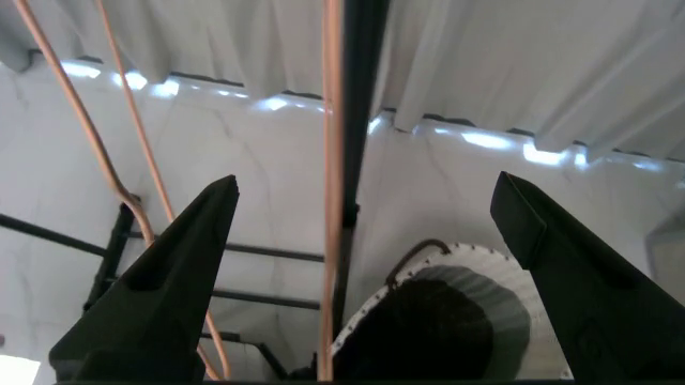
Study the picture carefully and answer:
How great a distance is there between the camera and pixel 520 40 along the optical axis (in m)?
0.91

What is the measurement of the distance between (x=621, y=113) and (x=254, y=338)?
1293mm

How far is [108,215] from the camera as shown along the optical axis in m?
1.14

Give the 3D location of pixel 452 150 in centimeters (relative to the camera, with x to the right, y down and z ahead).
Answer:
(40.9, -15.7, 125.8)

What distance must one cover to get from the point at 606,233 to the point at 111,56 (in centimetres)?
185.9

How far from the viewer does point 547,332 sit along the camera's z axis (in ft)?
2.33

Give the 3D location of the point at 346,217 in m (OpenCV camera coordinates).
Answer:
(0.007, 0.027, 0.387)

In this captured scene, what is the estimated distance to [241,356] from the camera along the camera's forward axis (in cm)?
77.1

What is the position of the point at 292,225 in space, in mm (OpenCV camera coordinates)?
(-155, 105, 1145)

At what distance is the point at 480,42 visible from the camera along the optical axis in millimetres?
918

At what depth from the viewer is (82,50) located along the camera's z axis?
128.5 centimetres

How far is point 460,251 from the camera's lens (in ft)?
2.25

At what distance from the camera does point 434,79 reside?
38.56 inches

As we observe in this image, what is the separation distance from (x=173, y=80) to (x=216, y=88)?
0.17 meters

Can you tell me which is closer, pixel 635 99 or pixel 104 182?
pixel 635 99

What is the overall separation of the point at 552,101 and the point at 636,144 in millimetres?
402

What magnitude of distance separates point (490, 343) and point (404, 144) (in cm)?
69.4

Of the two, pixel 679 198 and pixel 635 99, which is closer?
pixel 635 99

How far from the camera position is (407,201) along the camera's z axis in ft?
3.89

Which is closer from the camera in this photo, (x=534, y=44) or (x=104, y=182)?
(x=534, y=44)

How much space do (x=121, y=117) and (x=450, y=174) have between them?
3.987 feet
